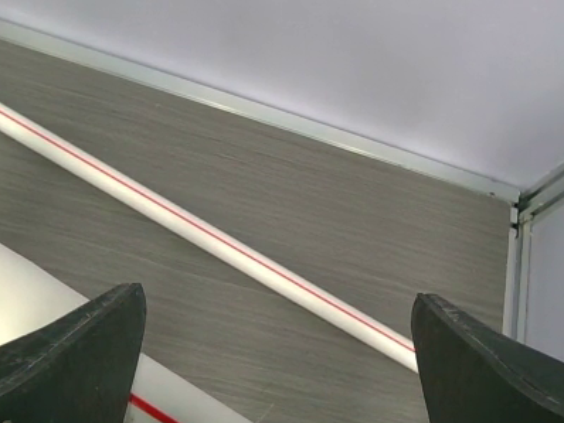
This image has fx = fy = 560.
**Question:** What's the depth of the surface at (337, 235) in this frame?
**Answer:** 61.3cm.

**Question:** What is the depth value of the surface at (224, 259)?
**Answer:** 56.1cm.

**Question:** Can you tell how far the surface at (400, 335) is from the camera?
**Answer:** 55.6cm.

